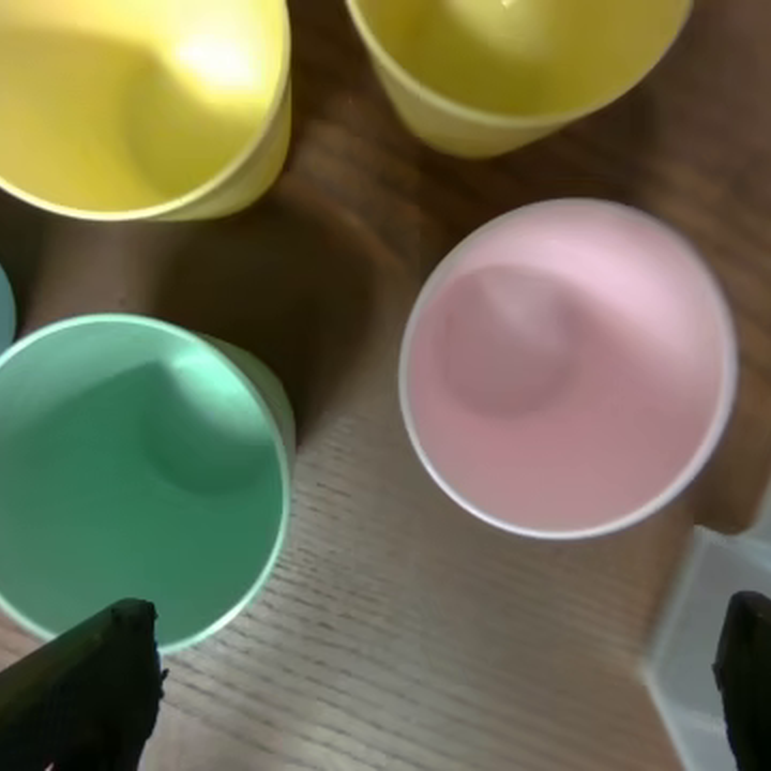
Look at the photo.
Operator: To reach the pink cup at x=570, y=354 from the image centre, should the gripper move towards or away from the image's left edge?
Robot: away from
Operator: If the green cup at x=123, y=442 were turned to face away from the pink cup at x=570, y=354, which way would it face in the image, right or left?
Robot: left
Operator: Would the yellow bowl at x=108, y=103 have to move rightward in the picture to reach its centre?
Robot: yes
